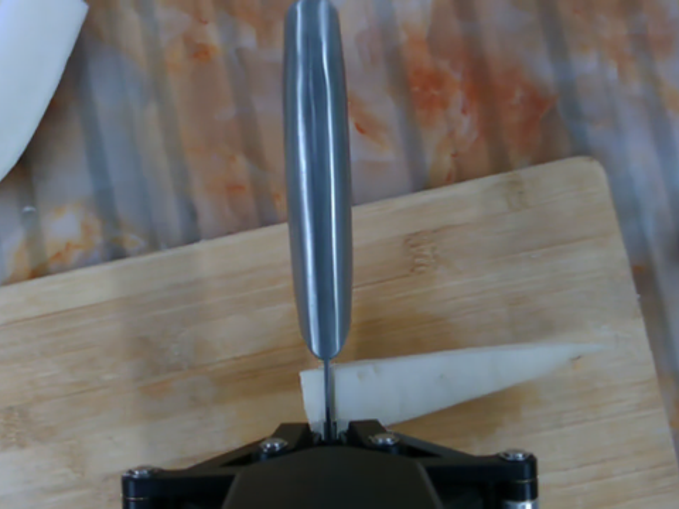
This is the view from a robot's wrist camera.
What's the depth of the surface at x=228, y=416 in this frame (cm)?
31 cm
What's the distance to the surface at x=502, y=267 from the camera position (cm)?
30 cm
Find the distance between the surface at x=58, y=233 and the camera. Measure in cm.
33 cm
